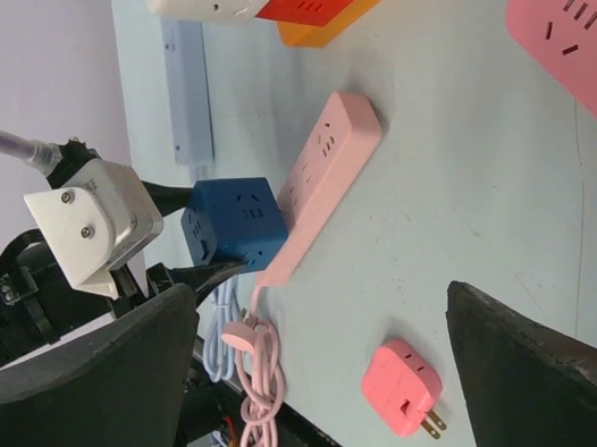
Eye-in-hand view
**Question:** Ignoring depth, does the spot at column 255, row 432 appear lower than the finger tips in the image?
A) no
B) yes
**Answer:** B)

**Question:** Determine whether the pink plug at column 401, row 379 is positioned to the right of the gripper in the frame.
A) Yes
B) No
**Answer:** A)

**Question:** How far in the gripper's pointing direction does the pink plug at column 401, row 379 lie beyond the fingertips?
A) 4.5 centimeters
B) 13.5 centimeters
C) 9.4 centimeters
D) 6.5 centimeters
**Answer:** D)

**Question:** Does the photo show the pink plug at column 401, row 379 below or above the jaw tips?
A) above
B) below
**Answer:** B)

